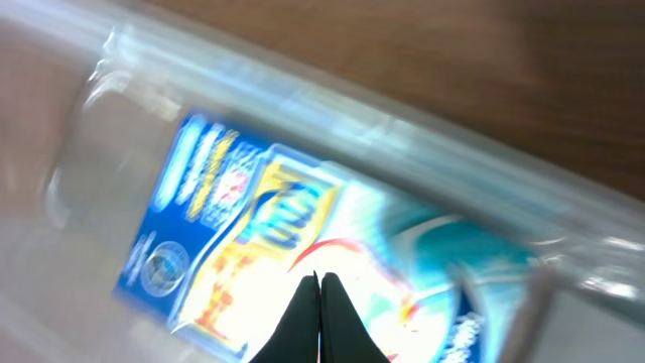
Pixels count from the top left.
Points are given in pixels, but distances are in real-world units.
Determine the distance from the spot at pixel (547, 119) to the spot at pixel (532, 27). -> Straight line: 48 mm.
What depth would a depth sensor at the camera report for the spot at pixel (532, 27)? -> I'd say 165 mm.
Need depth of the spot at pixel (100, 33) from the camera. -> That's 218 mm.
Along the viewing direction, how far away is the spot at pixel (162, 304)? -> That's 156 mm.
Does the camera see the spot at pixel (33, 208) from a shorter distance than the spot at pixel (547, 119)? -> no
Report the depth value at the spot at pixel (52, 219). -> About 215 mm from the camera.
